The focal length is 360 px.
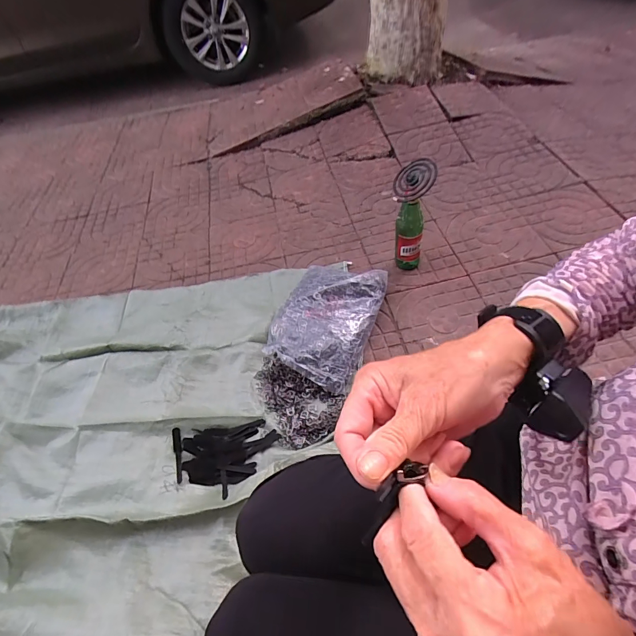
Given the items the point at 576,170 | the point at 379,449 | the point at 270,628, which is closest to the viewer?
the point at 379,449

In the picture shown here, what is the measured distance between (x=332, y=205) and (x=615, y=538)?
1.16 meters

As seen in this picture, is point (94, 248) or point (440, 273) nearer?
point (440, 273)

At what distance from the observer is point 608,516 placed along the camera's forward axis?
0.689ft

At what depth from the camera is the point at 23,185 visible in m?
1.46

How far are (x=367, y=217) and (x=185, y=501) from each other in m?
0.95

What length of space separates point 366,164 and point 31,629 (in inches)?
58.11

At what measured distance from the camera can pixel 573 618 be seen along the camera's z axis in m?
0.15

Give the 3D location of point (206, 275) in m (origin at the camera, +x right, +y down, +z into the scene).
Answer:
(-0.343, -0.132, 1.106)

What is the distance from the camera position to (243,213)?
125.9 cm

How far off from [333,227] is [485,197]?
50.7 cm

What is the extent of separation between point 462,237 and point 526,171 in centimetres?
40.8

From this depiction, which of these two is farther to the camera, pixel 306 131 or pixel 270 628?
pixel 306 131

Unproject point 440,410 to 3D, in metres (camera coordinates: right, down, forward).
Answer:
(0.073, 0.055, 0.214)

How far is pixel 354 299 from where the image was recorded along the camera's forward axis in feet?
3.04

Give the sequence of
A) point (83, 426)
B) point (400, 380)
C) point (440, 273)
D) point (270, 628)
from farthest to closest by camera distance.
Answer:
1. point (440, 273)
2. point (83, 426)
3. point (270, 628)
4. point (400, 380)

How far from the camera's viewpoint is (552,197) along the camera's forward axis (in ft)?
3.75

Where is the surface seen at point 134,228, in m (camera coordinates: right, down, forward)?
(-0.639, -0.312, 1.249)

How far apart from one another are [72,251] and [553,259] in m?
1.50

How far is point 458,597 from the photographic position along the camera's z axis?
153 millimetres

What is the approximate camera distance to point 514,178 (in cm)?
121.7

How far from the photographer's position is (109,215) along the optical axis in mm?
1312

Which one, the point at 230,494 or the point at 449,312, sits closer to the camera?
the point at 230,494
